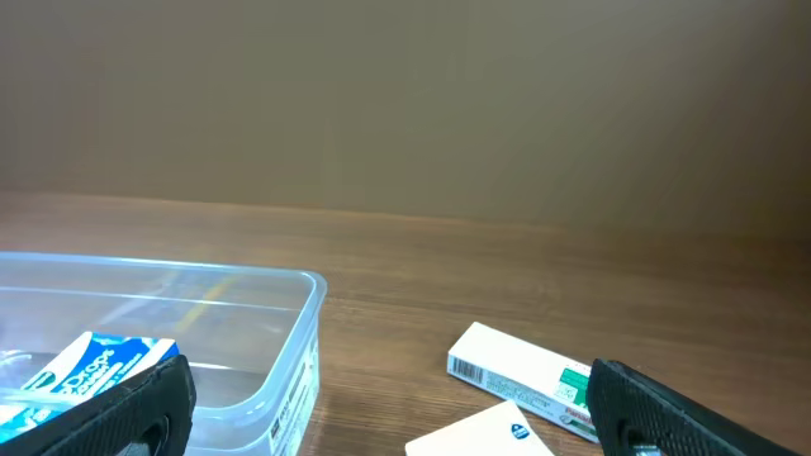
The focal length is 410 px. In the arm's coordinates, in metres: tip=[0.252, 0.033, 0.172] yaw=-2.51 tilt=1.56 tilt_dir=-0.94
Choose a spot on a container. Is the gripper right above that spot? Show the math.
Container: at (235, 310)
Where the gripper would land: below the picture
Gap right in the picture: about -0.126 m
Gap up in the picture: about 0.182 m
Picture right, in the arm's axes = (cos(yaw), sin(yaw)) = (cos(-2.51), sin(-2.51)) = (-0.807, -0.590)
Picture up, in the arm's axes = (-sin(yaw), cos(yaw)) = (0.590, -0.807)
Move = gap right * picture right + gap up * picture up = -0.126 * (-0.807, -0.590) + 0.182 * (0.590, -0.807) = (0.209, -0.073) m
Goal = tip + move = (0.252, 0.033) + (0.209, -0.073) = (0.461, -0.040) m
Distance to move = sqrt(0.209^2 + (-0.073)^2) = 0.221 m
Lined up (within 0.02 m)? 0.221 >= 0.02, so no
